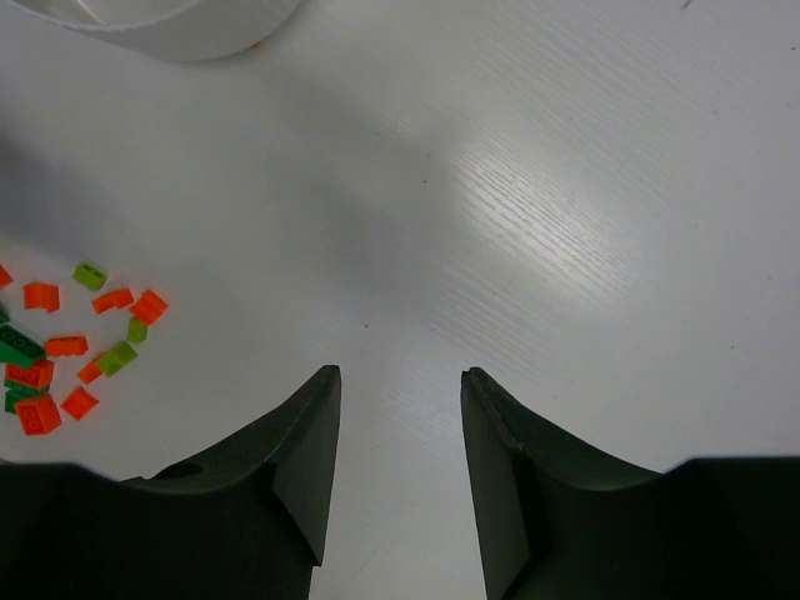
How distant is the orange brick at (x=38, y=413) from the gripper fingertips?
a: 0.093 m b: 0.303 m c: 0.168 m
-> b
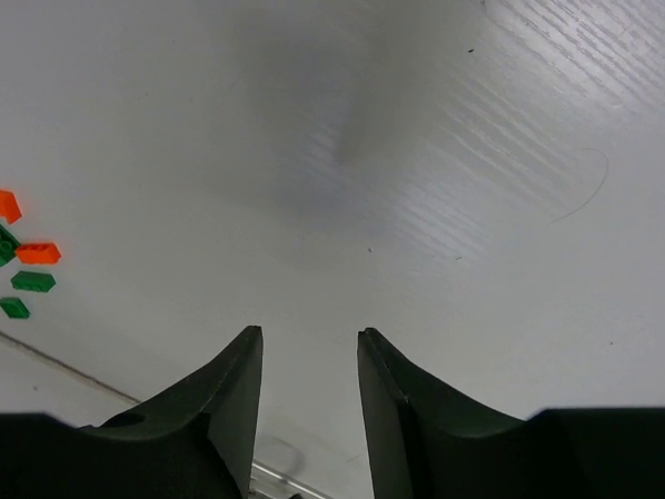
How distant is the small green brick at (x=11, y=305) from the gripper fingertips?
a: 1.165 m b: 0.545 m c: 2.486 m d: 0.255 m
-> d
